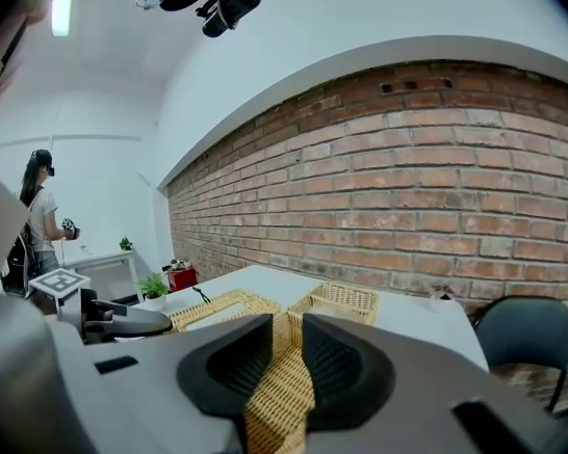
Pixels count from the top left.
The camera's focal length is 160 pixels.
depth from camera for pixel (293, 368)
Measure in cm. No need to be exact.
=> 19 centimetres
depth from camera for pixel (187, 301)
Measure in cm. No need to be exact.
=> 39 centimetres
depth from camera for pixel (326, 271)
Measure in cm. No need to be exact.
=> 51 centimetres
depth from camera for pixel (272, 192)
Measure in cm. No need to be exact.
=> 64 centimetres
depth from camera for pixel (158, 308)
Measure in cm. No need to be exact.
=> 33 centimetres
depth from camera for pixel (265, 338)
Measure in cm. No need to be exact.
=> 9 centimetres
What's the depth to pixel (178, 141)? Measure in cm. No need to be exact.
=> 97 centimetres
